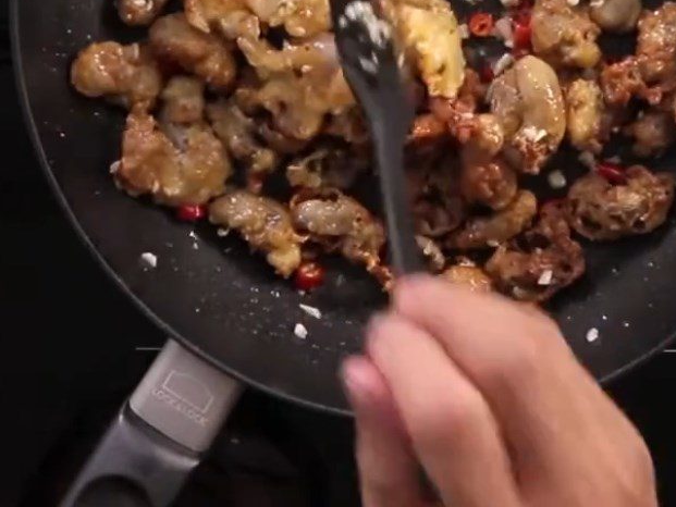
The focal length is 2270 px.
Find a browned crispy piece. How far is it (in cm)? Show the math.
Position in the image: (171, 161)
Edge pixels: (121, 148), (229, 176)
Span in the image = sqrt((229 - 121)^2 + (176 - 148)^2) = 112 px
True span: about 3.8 cm
Depth = focal length * true span / span in the image = 2270 * 3.8 / 112 = 77.0 cm
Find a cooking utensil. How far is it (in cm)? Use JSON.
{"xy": [377, 109], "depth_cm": 72.9}
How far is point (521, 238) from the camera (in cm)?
79.3
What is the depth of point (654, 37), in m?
0.78
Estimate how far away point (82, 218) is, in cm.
76.8
